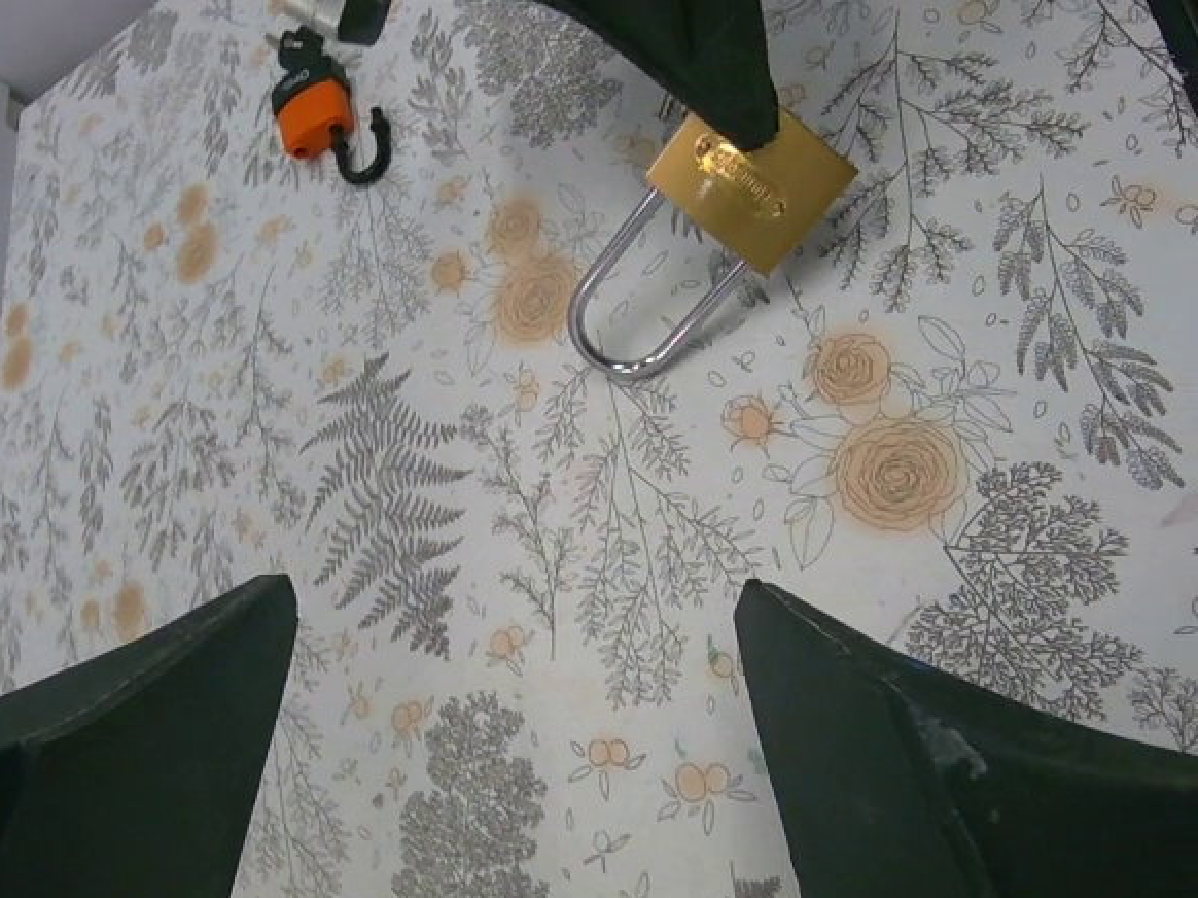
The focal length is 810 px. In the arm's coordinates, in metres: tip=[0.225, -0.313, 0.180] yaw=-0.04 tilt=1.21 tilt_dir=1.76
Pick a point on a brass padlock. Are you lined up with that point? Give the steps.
Brass padlock: pixel (760, 196)
Going straight down, the gripper lands at: (756, 659)
Offset right in the picture ~ 0.024 m
Offset up in the picture ~ 0.151 m
Picture right, in the arm's axes = (cos(yaw), sin(yaw)) = (cos(-0.04), sin(-0.04)) = (0.999, -0.040)
Picture up, in the arm's axes = (-sin(yaw), cos(yaw)) = (0.040, 0.999)
Move = offset right * picture right + offset up * picture up = 0.024 * (0.999, -0.040) + 0.151 * (0.040, 0.999) = (0.030, 0.150) m
Goal = tip + move = (0.225, -0.313) + (0.030, 0.150) = (0.255, -0.163) m
Distance to move = sqrt(0.030**2 + 0.150**2) = 0.153 m
Lined up (within 0.02 m)? 0.153 >= 0.02, so no
